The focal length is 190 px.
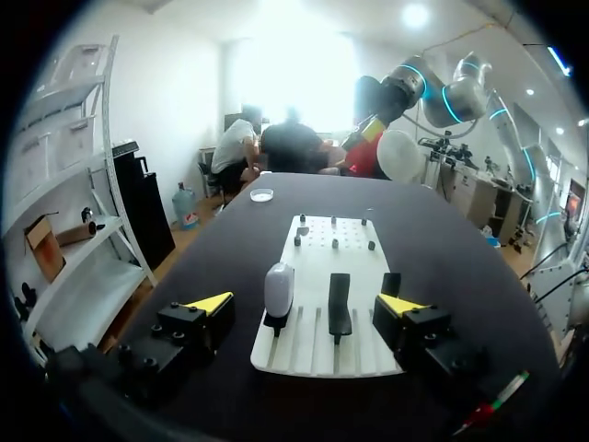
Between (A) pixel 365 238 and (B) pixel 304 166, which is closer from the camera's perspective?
(A) pixel 365 238

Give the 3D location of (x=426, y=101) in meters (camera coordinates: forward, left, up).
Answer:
(0.333, -0.304, 0.305)

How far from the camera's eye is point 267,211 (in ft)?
1.421

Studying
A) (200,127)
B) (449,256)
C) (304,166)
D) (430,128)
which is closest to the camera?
(449,256)

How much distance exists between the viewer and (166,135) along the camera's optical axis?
4.926 feet

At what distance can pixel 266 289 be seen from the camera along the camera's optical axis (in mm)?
168

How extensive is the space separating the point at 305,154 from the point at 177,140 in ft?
4.903

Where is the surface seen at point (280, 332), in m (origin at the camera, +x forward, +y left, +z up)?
(0.171, 0.023, -0.107)

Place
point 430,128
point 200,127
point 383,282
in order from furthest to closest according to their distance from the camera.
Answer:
point 430,128 > point 200,127 > point 383,282

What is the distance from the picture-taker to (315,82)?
218.4 centimetres

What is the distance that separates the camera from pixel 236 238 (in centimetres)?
33.1

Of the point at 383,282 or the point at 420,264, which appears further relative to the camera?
the point at 420,264

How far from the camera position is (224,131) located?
2.571 m

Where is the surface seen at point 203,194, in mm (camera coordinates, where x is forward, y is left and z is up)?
(2374, 1354, 417)

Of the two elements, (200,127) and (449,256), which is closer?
(449,256)

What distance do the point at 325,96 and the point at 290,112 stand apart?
1.228 m

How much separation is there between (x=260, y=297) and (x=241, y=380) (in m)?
0.107

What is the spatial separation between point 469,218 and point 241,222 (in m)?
1.838

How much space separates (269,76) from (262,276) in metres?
3.003

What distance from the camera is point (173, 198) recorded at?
5.233 feet

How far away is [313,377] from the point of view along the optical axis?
0.436ft

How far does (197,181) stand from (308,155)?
1574 millimetres

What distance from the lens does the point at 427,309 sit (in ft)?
0.223
